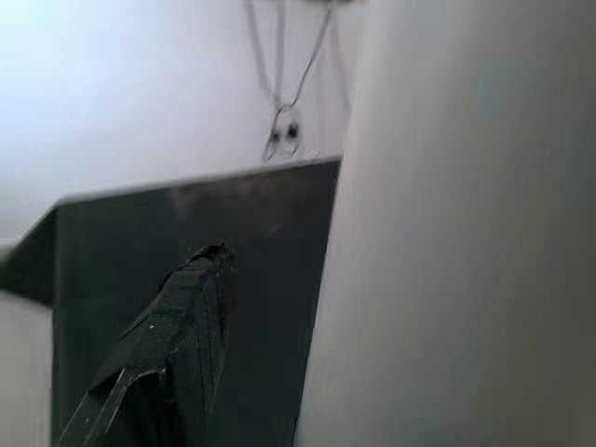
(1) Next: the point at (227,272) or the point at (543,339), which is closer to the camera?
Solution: The point at (543,339)
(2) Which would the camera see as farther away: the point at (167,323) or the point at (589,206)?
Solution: The point at (167,323)
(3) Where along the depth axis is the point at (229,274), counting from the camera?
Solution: Approximately 9.9 cm
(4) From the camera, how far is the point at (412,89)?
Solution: Approximately 5.8 cm
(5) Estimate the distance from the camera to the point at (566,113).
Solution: Approximately 4.8 cm
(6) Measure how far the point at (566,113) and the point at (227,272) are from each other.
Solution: Approximately 7.7 cm
